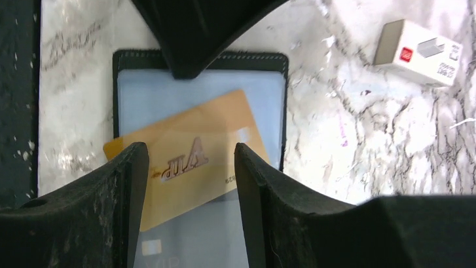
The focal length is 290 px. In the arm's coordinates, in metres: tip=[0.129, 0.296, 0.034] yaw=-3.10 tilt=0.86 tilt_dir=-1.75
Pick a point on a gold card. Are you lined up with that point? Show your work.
Gold card: pixel (191, 139)
Spot straight below the gripper: (186, 145)
Gap right in the image ≈ 0.003 m
Gap up in the image ≈ 0.003 m
Image right, in the arm's axes = (cos(yaw), sin(yaw)) = (cos(-3.10), sin(-3.10)) = (-0.999, -0.042)
Image up, in the arm's axes = (-sin(yaw), cos(yaw)) = (0.042, -0.999)
Move = gap right × image right + gap up × image up = 0.003 × (-0.999, -0.042) + 0.003 × (0.042, -0.999) = (-0.003, -0.003) m
Goal = tip + move = (0.129, 0.296) + (-0.003, -0.003) = (0.126, 0.293) m
Distance to move = √((-0.003)² + (-0.003)²) = 0.004 m
Lined up (within 0.02 m)? 0.004 < 0.02, so yes
